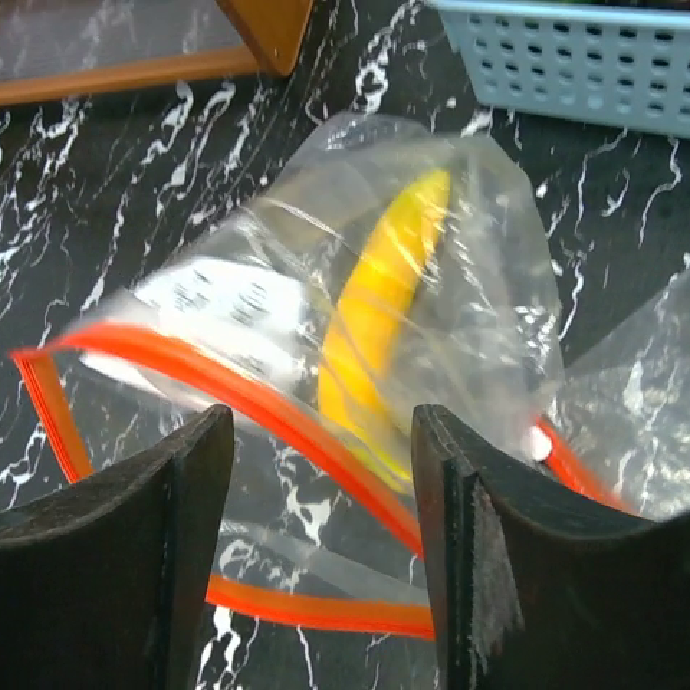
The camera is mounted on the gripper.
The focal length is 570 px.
(1) Which way must you shift to be aligned with the bag at (686,408): left or right? Answer in a sentence.
Solution: Relative to my fingers, the bag at (686,408) is on my right.
(2) What forward advance puts the fingertips level with the bag at (686,408), in centimeters? Answer in a sentence.
Solution: Looking down the gripper's axis, the fingertips are behind the bag at (686,408) by 5.6 centimetres.
